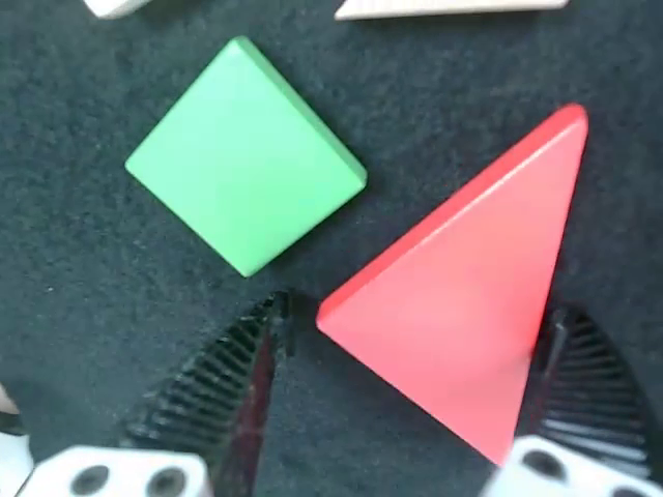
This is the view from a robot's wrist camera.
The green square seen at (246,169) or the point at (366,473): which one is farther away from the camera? The point at (366,473)
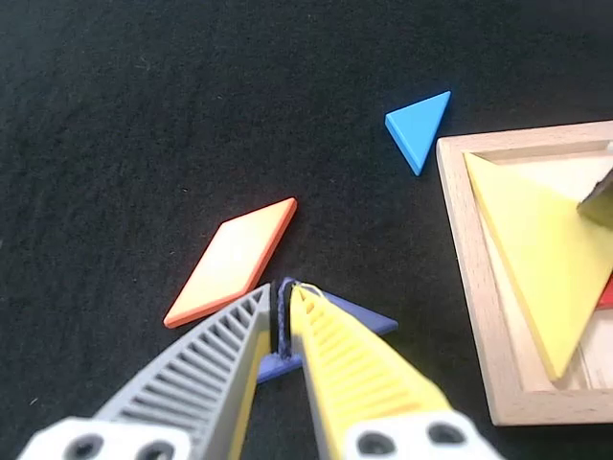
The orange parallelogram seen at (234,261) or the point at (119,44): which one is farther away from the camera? The point at (119,44)
